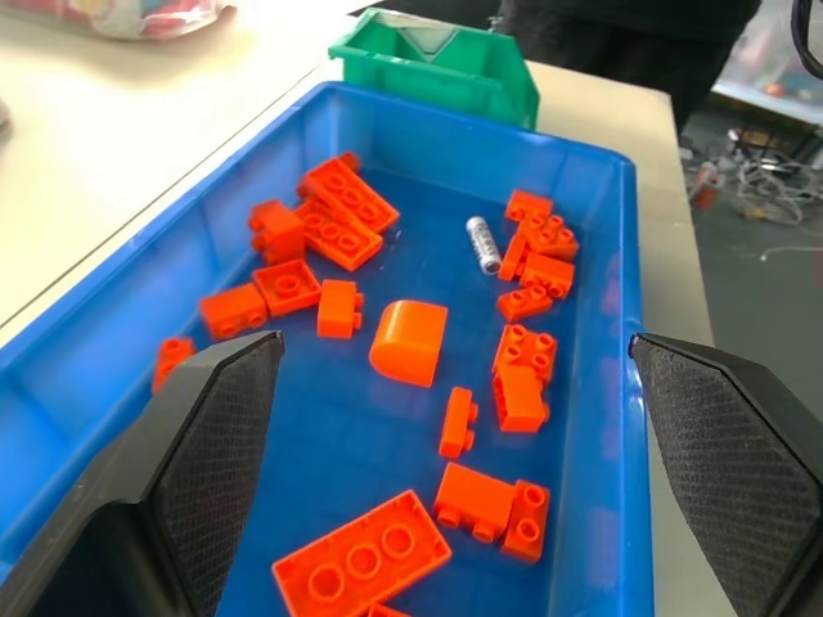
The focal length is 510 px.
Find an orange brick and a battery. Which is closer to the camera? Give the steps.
Orange brick: pixel (524, 539), depth ≈ 19.0 cm
Battery: pixel (481, 238), depth ≈ 31.9 cm
Comparison: 19.0 < 31.9
Answer: orange brick
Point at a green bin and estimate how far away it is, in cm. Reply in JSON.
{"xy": [455, 80], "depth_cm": 35.9}
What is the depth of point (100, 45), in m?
0.487
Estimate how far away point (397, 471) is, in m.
0.217
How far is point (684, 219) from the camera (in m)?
0.406
